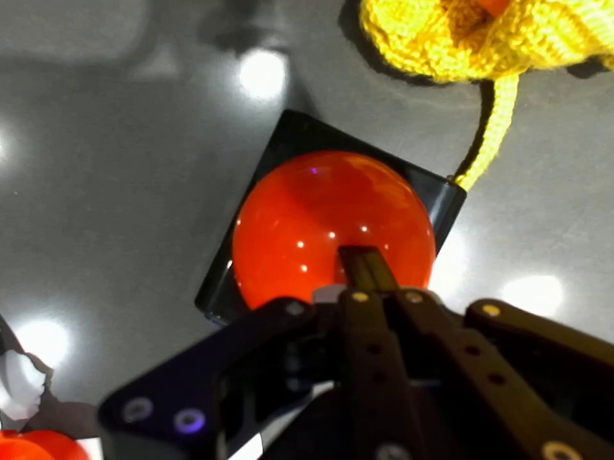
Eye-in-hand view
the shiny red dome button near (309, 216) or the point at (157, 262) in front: shiny red dome button near (309, 216)
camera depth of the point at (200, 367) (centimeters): 10
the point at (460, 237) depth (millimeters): 301
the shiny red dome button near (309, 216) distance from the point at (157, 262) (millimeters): 151
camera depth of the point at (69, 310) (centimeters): 30
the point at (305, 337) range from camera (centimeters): 12
